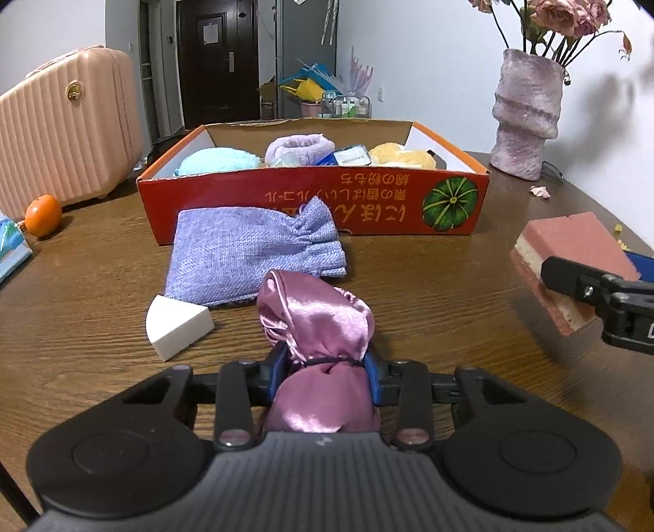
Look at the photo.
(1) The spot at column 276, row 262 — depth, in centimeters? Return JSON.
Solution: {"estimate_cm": 21.2}
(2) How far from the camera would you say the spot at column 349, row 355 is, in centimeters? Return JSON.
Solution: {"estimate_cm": 12.5}
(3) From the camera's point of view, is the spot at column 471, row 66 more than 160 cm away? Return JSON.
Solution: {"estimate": false}
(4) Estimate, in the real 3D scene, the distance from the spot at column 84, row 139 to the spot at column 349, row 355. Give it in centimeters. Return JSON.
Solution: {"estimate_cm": 44.2}
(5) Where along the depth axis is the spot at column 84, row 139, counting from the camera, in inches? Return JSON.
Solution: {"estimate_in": 11.6}
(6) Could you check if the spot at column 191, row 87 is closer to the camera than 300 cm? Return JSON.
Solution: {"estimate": false}
